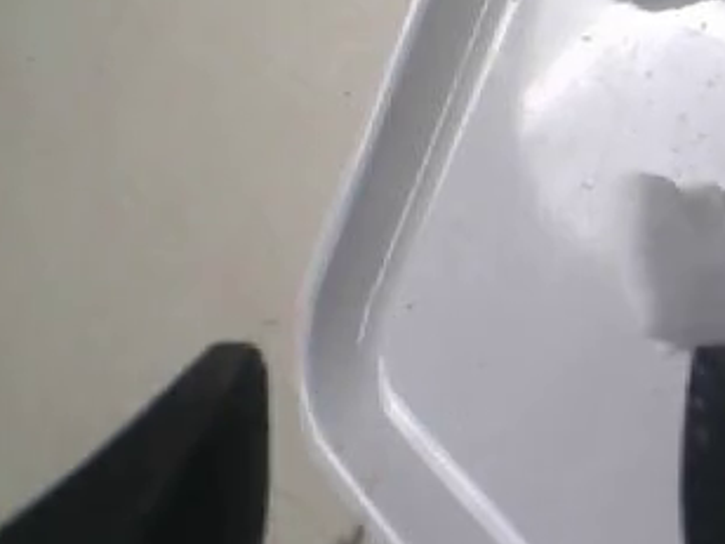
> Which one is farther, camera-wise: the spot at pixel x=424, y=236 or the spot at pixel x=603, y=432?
Between the spot at pixel x=424, y=236 and the spot at pixel x=603, y=432, the more distant from the lens is the spot at pixel x=424, y=236.
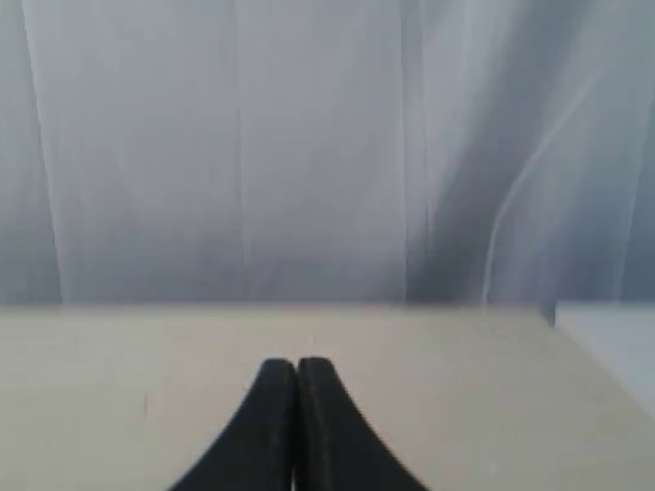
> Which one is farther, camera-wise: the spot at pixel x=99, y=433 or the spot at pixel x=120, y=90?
Between the spot at pixel x=99, y=433 and the spot at pixel x=120, y=90, the more distant from the lens is the spot at pixel x=120, y=90.
